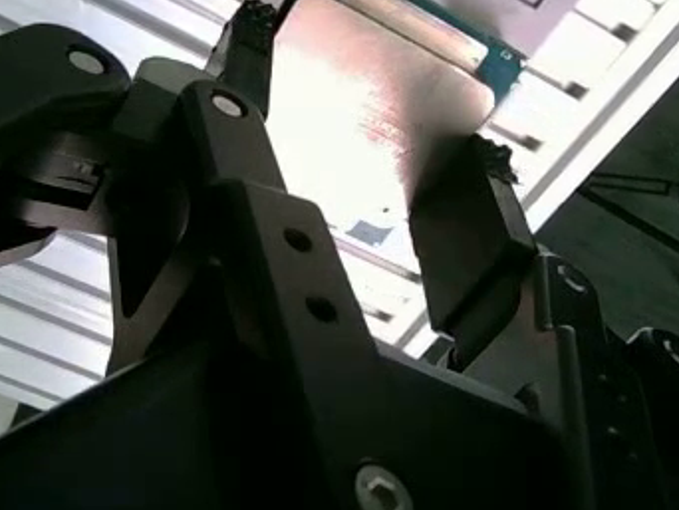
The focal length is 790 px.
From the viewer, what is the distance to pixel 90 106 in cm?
9.6

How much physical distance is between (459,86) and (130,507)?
0.100m

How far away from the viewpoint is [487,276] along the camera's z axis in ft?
0.434

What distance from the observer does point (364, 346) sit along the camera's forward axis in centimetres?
7.9

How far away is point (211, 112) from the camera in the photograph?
10.2 cm

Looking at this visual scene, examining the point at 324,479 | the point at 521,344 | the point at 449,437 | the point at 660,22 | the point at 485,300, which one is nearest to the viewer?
the point at 324,479

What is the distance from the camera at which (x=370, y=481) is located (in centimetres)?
6.6

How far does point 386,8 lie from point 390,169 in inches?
1.26

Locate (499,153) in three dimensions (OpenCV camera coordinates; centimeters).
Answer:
(3.0, -1.9, 15.0)

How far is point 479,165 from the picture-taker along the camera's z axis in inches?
5.71

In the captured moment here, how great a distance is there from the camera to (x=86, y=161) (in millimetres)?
101

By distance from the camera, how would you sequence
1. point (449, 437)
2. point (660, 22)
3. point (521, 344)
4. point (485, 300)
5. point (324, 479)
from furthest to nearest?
point (660, 22) → point (485, 300) → point (521, 344) → point (449, 437) → point (324, 479)

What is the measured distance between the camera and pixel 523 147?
457mm

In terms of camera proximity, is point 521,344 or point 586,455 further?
point 521,344

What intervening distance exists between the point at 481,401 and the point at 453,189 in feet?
0.213

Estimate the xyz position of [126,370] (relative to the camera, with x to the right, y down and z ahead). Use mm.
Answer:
(-20, 11, 74)

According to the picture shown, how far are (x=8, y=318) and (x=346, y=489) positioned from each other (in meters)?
0.536

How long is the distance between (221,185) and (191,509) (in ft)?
0.124

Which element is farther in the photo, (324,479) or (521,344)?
(521,344)

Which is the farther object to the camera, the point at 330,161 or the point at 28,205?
the point at 330,161

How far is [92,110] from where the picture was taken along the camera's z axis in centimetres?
9.7

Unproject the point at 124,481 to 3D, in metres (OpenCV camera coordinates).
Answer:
(-0.017, 0.018, 0.064)

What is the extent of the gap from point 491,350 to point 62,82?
72 mm
